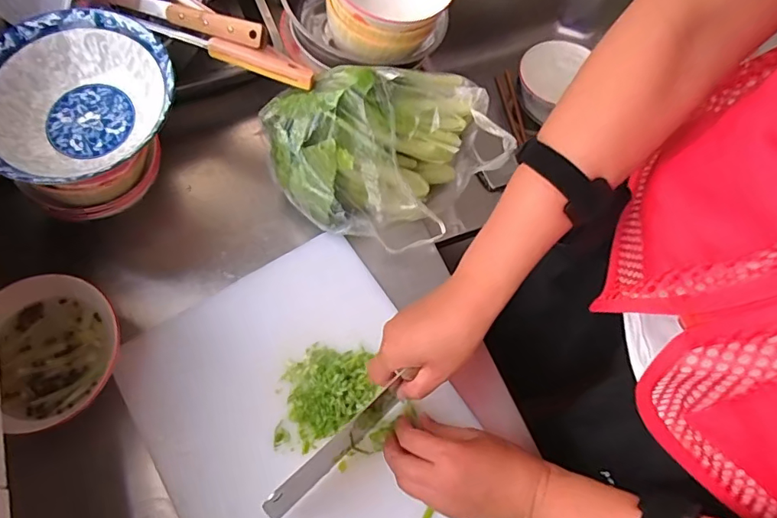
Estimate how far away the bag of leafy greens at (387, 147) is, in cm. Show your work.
Endpoints: (267, 146), (516, 146)
Physical size ≈ 28.2 cm
Apparent size = 516 - 267 = 249 px
Focal length ≈ 490 px
Depth = focal length × physical size / apparent size = 490 × 28.2 / 249 = 55.5 cm
